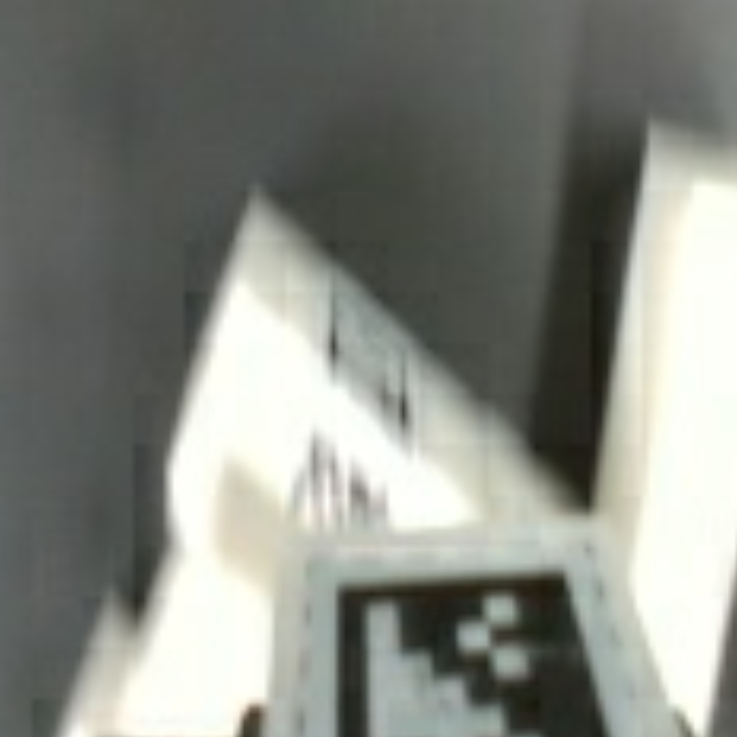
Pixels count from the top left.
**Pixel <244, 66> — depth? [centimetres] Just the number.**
21.4

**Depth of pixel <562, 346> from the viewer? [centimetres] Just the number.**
23.0

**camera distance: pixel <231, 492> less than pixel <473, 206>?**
yes

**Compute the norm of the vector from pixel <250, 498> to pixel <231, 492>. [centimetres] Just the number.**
0.3

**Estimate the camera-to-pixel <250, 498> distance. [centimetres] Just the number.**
14.1

